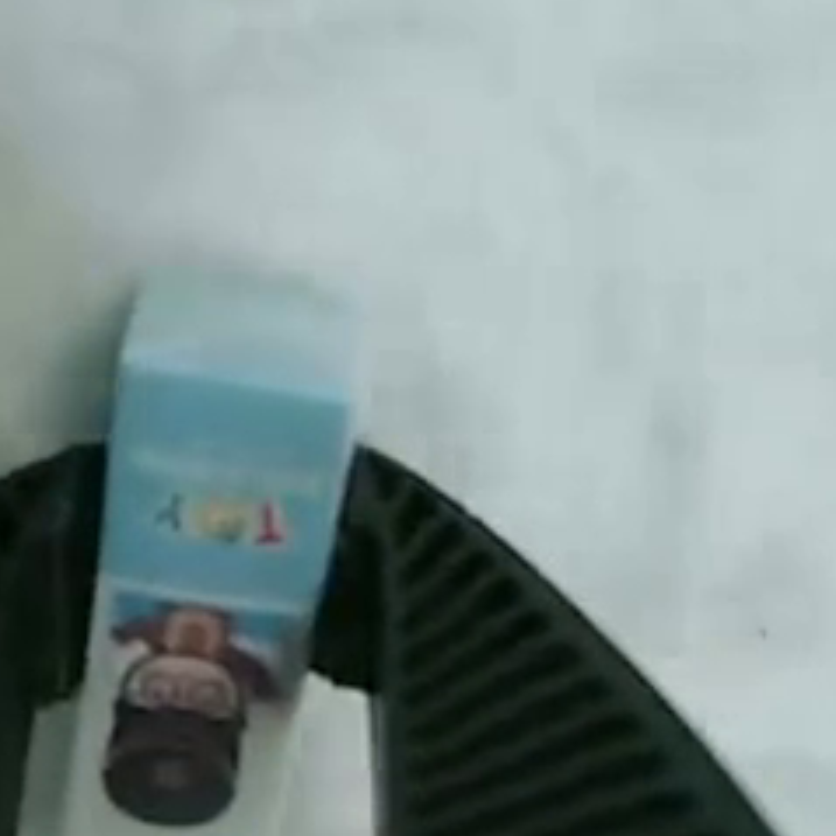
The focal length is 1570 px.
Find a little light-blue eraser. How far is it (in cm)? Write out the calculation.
Position in the image: (211, 390)
Edge pixels: (90, 667), (295, 696)
Size in pixels = √((295 - 90)² + (696 - 667)²) = 207 px
Physical size ≈ 1.7 cm
Distance = focal length · physical size / size in pixels = 1570 · 1.7 / 207 = 12.9 cm
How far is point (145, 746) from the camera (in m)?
0.128
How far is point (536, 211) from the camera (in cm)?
13.7
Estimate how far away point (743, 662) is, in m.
0.152
